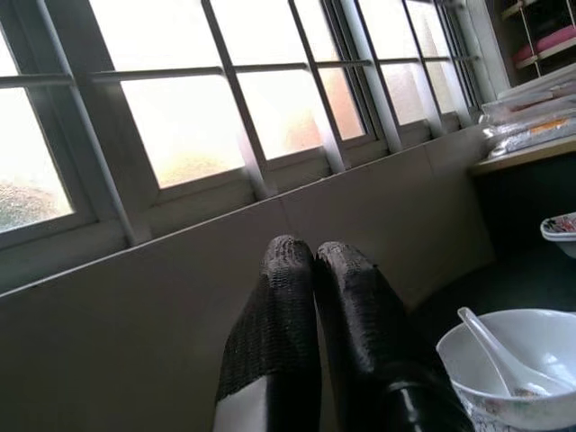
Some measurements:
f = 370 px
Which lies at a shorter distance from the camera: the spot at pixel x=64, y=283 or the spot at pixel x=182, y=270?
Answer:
The spot at pixel x=64, y=283
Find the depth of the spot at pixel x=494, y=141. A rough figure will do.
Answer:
35 inches
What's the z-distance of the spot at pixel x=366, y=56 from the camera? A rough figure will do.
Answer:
31 inches
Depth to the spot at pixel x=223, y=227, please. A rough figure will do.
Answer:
16 inches
